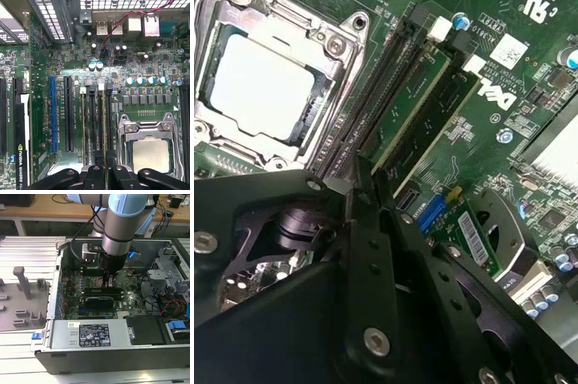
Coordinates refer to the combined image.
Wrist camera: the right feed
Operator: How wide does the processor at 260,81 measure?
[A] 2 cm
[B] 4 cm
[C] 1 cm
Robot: B
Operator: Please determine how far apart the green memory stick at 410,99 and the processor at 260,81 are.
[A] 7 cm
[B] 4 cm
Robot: A
